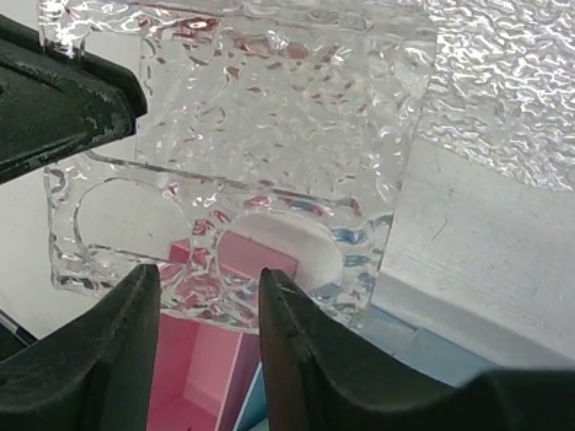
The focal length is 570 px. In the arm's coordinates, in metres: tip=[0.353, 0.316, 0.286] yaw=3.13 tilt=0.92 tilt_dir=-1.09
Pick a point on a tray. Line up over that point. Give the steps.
Tray: at (540, 39)
Spot straight below the gripper: (247, 262)
Gap right in the image ≈ 0.063 m
Gap up in the image ≈ 0.102 m
Image right, in the arm's axes = (cos(yaw), sin(yaw)) = (cos(3.13), sin(3.13)) = (-1.000, 0.012)
Image up, in the arm's axes = (-sin(yaw), cos(yaw)) = (-0.012, -1.000)
Move = gap right · image right + gap up · image up = 0.063 · (-1.000, 0.012) + 0.102 · (-0.012, -1.000) = (-0.064, -0.101) m
New position = tip + move = (0.353, 0.316) + (-0.064, -0.101) = (0.289, 0.215) m
Length of the move = √((-0.064)² + (-0.101)²) = 0.120 m
Lined up before moving (within 0.02 m)? 0.120 ≥ 0.02, so no
